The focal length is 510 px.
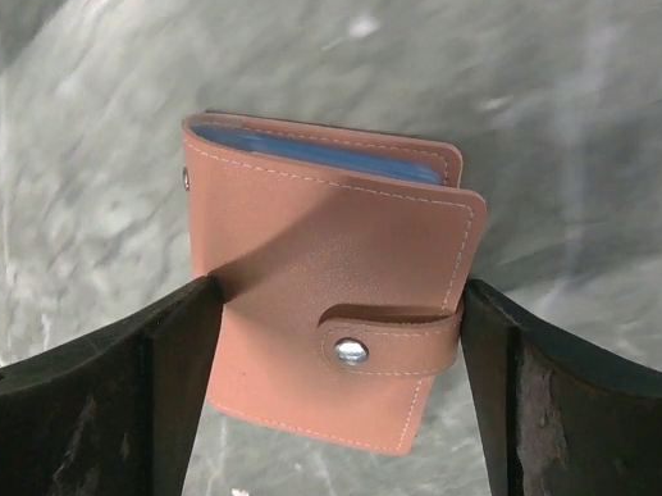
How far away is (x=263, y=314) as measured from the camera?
0.15 meters

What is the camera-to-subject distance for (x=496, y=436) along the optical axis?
0.11m

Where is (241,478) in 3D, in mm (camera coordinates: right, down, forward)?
(-40, 104, 234)

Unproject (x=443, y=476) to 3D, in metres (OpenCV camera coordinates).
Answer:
(0.046, 0.092, 0.203)

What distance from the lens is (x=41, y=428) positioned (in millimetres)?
68

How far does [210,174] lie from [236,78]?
25mm

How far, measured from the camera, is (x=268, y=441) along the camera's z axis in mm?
214

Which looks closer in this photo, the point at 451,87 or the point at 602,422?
the point at 602,422

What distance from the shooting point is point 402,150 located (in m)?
0.13

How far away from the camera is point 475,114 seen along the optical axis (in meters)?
0.12

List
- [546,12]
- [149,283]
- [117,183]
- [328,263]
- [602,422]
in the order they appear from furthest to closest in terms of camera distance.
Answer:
[149,283], [117,183], [328,263], [546,12], [602,422]

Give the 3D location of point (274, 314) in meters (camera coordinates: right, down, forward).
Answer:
(-0.016, 0.019, 0.149)

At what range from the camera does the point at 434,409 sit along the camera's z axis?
182mm

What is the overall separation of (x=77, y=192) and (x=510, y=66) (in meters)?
0.13

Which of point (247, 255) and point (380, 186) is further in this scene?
point (247, 255)

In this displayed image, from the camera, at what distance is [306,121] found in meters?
0.13

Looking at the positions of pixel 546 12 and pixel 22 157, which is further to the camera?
pixel 22 157

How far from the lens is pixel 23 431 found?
0.07 m

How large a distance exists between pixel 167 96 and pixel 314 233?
0.05 metres

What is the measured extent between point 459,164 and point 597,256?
1.89 inches

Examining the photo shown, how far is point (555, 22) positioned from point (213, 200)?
9.2cm

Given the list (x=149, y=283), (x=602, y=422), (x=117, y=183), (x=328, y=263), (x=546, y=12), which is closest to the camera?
(x=602, y=422)

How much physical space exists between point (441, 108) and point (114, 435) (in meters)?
0.10
